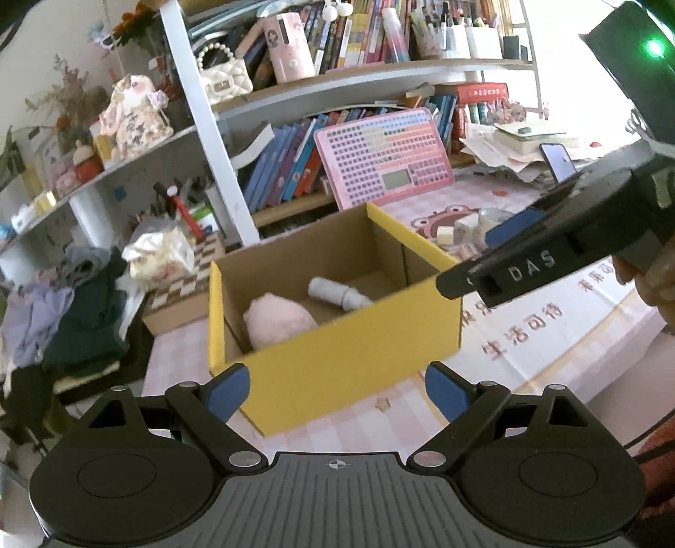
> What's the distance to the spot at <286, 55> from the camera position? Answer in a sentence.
The spot at <286, 55> sits about 514 mm away.
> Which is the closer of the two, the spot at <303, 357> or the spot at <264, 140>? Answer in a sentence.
The spot at <303, 357> is closer.
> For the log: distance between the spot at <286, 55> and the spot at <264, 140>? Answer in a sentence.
My estimate is 207 mm.
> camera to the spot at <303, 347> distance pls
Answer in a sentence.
It's roughly 257 mm from the lens.
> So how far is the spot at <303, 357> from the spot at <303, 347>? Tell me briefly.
roughly 12 mm
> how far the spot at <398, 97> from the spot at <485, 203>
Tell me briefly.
Estimated: 457 mm.
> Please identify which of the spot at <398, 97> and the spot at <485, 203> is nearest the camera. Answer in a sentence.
It's the spot at <485, 203>.
